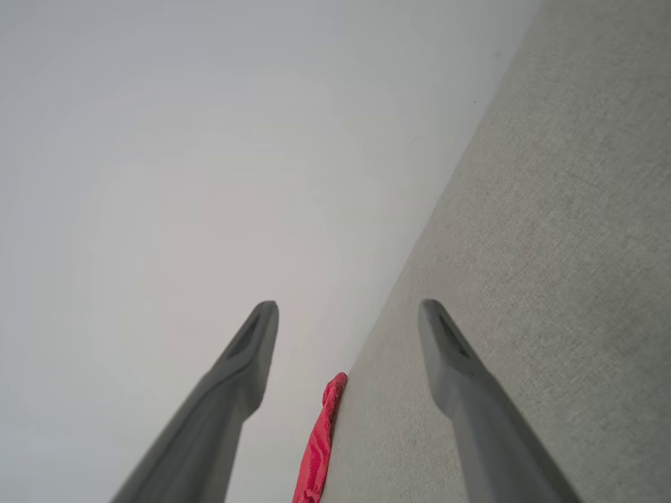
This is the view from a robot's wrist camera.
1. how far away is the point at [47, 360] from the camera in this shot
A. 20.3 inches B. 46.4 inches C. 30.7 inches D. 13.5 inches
C
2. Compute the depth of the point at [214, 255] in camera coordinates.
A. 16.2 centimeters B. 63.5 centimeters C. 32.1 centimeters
B
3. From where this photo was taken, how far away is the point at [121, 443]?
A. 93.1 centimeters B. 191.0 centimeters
A
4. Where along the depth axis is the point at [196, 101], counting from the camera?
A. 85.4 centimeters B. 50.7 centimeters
B
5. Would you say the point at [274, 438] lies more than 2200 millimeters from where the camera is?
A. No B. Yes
A
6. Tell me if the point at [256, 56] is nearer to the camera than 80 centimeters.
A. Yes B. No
A
